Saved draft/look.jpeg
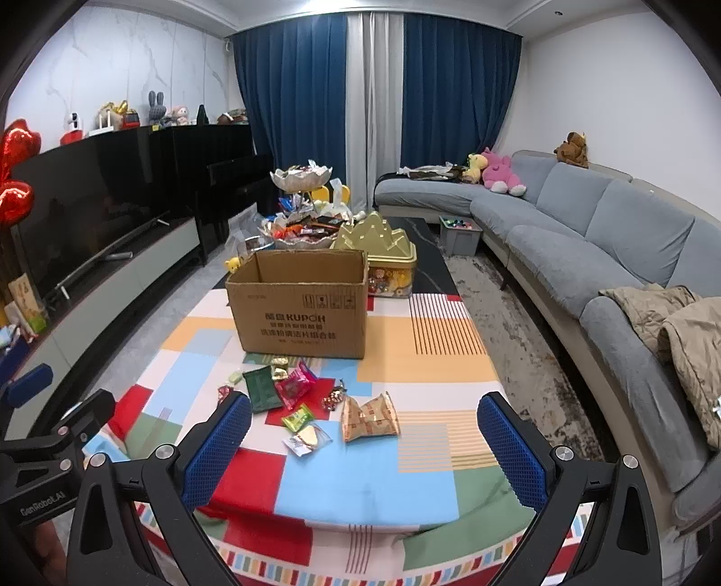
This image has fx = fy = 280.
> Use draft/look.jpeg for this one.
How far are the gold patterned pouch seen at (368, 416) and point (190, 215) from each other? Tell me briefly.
approx 200.1 centimeters
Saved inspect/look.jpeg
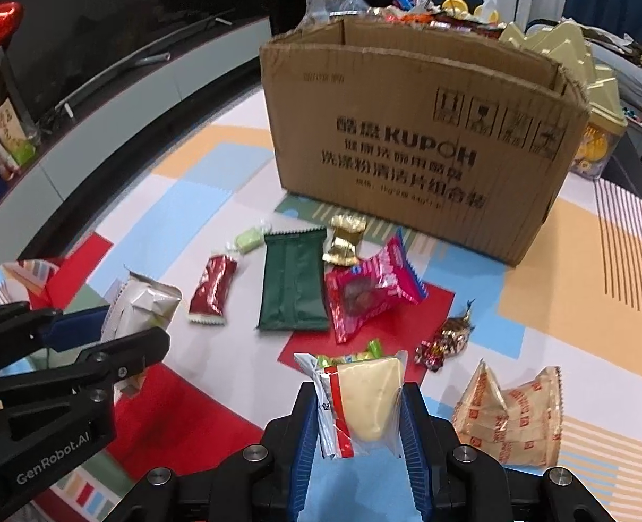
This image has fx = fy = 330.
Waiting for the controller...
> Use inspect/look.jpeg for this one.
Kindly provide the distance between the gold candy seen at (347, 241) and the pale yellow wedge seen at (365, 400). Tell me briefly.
It comes to 17.5 centimeters.
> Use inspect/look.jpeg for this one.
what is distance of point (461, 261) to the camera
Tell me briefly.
25.4 centimeters or so.
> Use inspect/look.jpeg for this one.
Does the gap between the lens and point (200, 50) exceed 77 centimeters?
yes
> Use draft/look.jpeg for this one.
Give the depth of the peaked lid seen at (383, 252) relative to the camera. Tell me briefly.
Estimated at 61.6 centimeters.
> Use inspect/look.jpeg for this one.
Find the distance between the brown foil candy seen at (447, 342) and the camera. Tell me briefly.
Maybe 19.7 centimeters.
